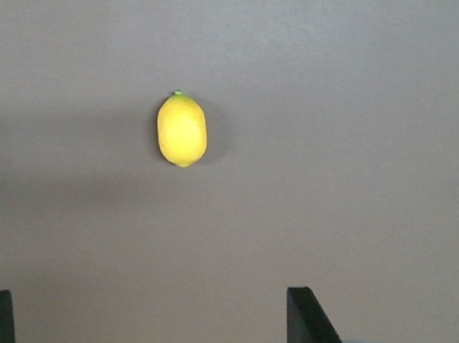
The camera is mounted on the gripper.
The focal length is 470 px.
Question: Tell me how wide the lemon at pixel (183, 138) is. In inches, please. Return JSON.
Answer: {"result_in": 2.3}

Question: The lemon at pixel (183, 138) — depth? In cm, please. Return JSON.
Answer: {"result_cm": 54.7}

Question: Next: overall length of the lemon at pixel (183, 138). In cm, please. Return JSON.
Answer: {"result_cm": 8.8}

